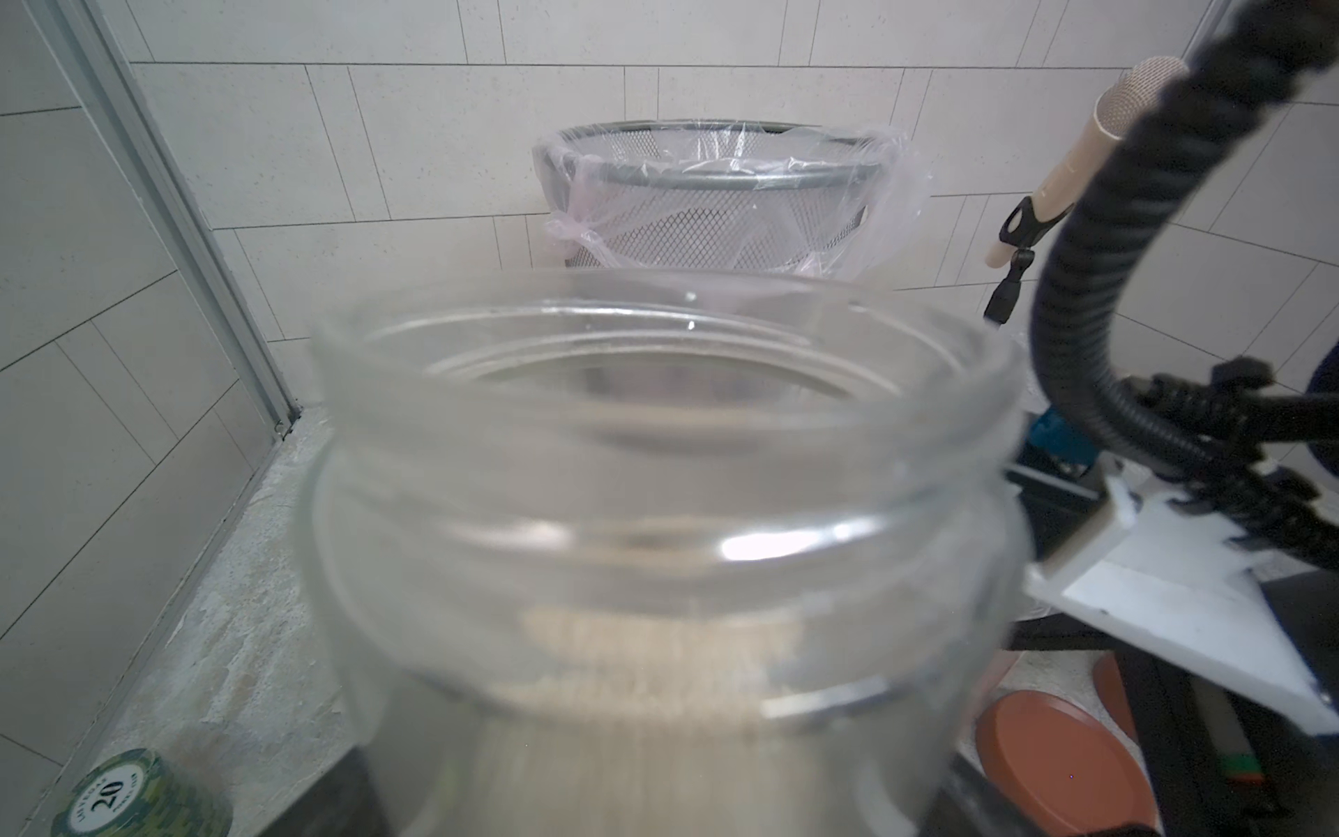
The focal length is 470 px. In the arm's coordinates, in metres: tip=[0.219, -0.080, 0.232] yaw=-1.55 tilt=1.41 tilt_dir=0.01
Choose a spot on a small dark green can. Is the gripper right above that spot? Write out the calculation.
Small dark green can: pixel (138, 797)
Where the gripper would land: below the image
Error right in the image ≈ -0.240 m
Error up in the image ≈ 0.038 m
Image right, in the arm's axes = (cos(yaw), sin(yaw)) = (cos(-1.55), sin(-1.55)) = (0.021, -1.000)
Image up, in the arm's axes = (-sin(yaw), cos(yaw)) = (1.000, 0.021)
Move = error right · image right + error up · image up = -0.240 · (0.021, -1.000) + 0.038 · (1.000, 0.021) = (0.033, 0.241) m
New position = tip + move = (0.219, -0.080) + (0.033, 0.241) = (0.252, 0.161) m
Distance to move = √(0.033² + 0.241²) = 0.243 m
Lined up (within 0.02 m)? 0.243 ≥ 0.02, so no
